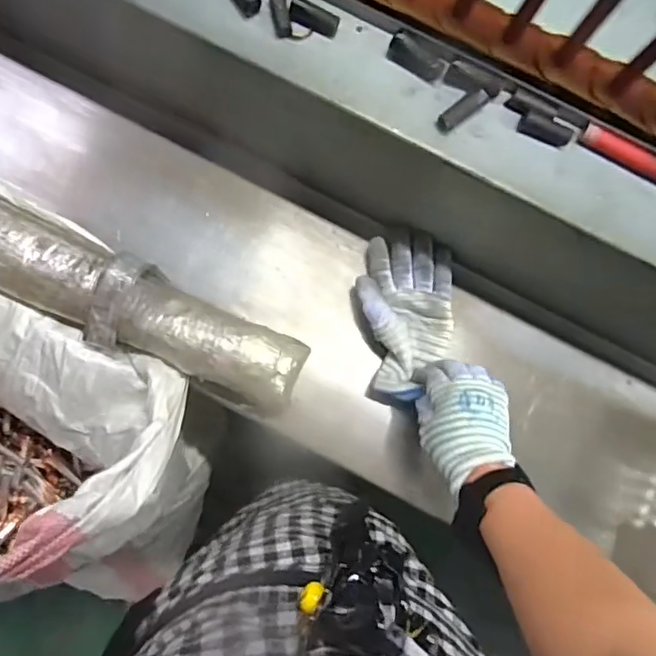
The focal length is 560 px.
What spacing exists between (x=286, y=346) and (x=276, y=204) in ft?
0.650

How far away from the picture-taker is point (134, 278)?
54.6 centimetres

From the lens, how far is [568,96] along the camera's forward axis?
51.9 centimetres

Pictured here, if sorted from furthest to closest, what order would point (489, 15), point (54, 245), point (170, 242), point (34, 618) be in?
point (34, 618), point (170, 242), point (54, 245), point (489, 15)

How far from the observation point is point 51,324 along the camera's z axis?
0.600 metres

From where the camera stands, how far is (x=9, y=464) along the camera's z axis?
0.761 metres

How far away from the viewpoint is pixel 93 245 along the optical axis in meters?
0.610

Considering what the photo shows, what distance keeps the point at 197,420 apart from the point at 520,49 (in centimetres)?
68.8

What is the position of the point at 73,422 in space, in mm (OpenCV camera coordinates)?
(-284, 104, 608)

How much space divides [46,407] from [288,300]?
0.302 meters

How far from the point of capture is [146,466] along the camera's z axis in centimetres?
48.5

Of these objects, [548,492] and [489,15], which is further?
[548,492]

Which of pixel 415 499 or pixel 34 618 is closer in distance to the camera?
pixel 415 499

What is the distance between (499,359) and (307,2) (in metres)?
0.436

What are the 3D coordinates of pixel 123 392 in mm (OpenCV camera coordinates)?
(-223, 70, 597)

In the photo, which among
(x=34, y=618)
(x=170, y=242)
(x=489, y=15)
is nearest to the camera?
(x=489, y=15)

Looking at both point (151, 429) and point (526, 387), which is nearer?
point (151, 429)

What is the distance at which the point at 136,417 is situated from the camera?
60.1 cm

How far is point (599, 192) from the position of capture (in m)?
0.515

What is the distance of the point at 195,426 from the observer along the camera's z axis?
0.903 m

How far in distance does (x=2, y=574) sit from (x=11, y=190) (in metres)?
0.411

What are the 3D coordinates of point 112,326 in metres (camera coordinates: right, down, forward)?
(-0.223, -0.002, 0.561)

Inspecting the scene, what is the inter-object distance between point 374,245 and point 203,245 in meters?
0.204
